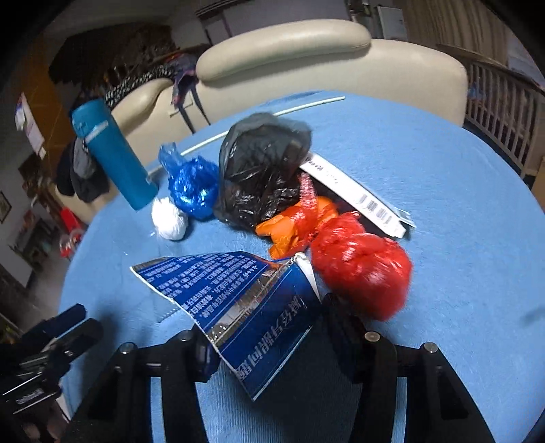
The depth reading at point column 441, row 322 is 10.6 cm.
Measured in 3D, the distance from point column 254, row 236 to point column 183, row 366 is 15.5 cm.
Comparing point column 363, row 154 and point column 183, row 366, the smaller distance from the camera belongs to point column 183, row 366.
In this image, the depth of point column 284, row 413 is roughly 10.1 cm.
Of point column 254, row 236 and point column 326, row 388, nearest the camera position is point column 326, row 388.
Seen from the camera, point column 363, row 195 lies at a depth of 14.7 cm.
